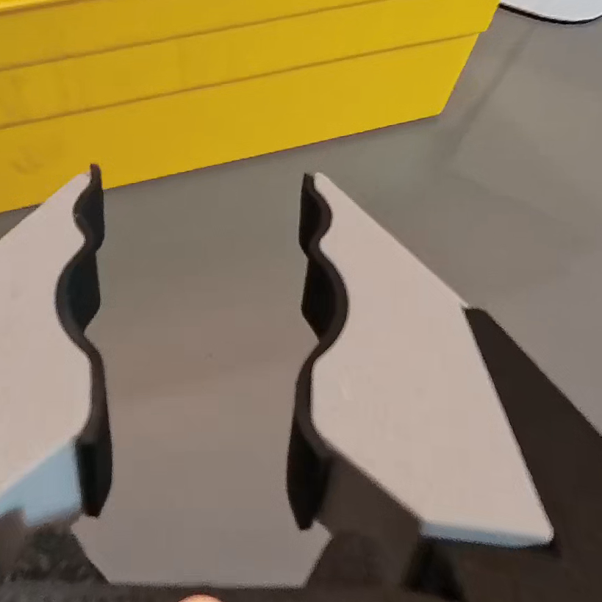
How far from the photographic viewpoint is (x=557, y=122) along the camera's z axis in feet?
1.040

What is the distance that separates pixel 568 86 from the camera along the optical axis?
335mm

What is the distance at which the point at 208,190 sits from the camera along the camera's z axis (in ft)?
0.880

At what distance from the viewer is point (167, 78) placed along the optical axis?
0.214m

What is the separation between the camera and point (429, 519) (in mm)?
69

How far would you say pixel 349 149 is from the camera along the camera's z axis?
11.50 inches

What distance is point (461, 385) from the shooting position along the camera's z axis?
0.277 feet

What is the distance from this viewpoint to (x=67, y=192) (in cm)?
11.1

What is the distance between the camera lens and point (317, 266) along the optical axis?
0.106 metres
